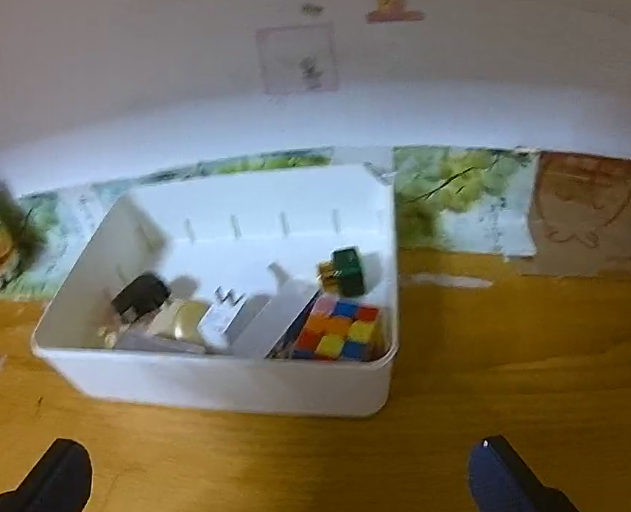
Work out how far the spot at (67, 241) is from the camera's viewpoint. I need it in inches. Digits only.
23.9

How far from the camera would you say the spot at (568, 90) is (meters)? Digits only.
0.384

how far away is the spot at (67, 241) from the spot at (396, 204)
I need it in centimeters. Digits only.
47.0

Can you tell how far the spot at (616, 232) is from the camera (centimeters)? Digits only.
46.7

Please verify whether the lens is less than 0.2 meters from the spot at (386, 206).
No

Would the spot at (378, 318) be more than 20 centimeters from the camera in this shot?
Yes

